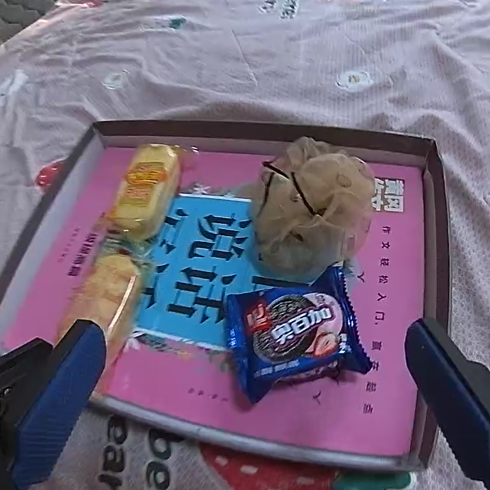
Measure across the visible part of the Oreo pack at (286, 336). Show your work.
Actual size: about 7.2 cm
Endpoints: (230, 352), (356, 317)
Size in the image = sqrt((356 - 230)^2 + (352 - 317)^2) = 131 px
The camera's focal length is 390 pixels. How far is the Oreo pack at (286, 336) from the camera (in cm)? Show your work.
Depth = focal length * actual size / size in the image = 390 * 7.2 / 131 = 21.4 cm
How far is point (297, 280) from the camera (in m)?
0.25
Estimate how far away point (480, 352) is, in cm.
20.2
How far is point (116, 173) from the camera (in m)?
0.34
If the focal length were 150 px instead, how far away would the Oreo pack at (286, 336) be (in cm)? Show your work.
Depth = focal length * actual size / size in the image = 150 * 7.2 / 131 = 8.2 cm
